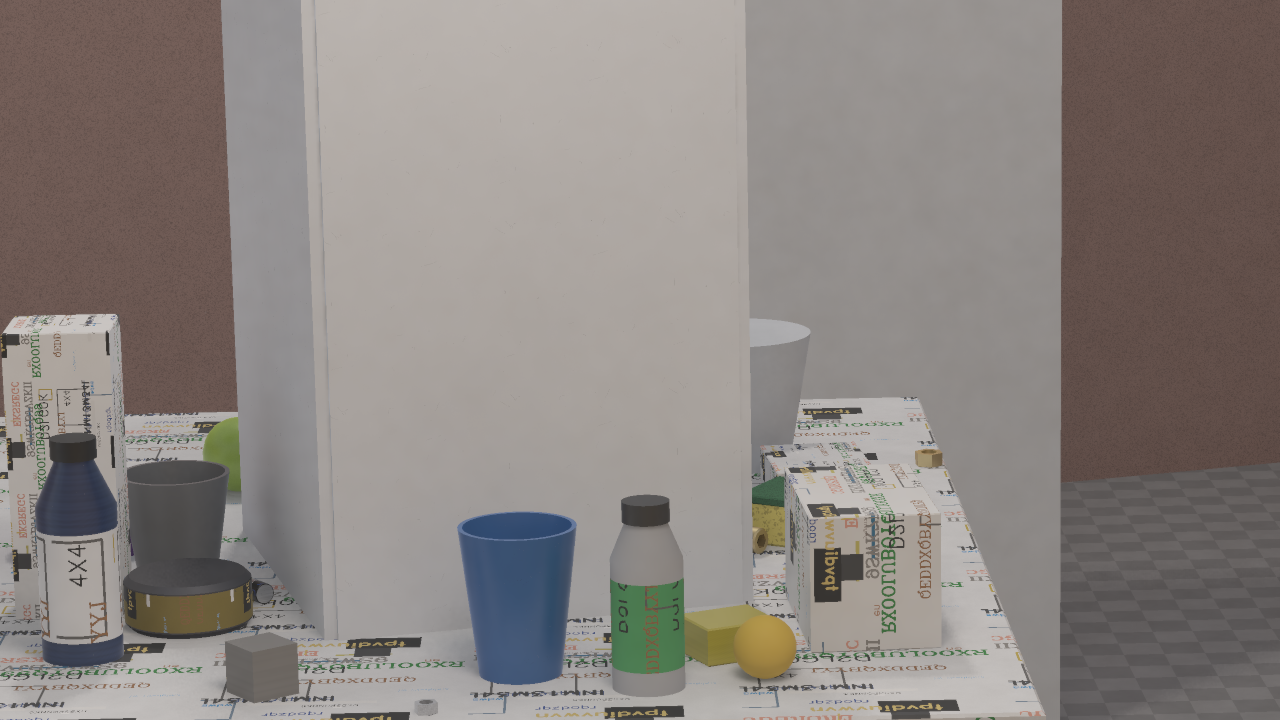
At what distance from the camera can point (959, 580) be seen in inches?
103.13

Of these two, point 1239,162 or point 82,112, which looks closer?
point 82,112

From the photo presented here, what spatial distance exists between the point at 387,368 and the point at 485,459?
0.091 m

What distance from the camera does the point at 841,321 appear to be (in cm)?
459.2

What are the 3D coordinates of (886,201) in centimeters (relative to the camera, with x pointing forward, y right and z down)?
(456.3, 29.4, -18.9)

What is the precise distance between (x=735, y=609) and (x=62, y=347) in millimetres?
479

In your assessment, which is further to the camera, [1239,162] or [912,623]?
[1239,162]

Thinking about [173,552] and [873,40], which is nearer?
[173,552]

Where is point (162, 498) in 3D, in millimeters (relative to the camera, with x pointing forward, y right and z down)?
(2613, -326, 95)

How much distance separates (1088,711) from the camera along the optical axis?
481.2 cm

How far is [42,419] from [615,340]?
385 millimetres

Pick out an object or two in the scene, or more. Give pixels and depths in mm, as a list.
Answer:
- can (188,598): 2503 mm
- nut (426,707): 2332 mm

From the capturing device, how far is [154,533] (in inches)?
103.30

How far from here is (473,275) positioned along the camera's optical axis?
2.479 metres

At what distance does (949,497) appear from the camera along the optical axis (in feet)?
9.360

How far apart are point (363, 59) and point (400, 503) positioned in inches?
11.50

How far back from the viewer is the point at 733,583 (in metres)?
2.569

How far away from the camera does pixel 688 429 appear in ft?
8.331
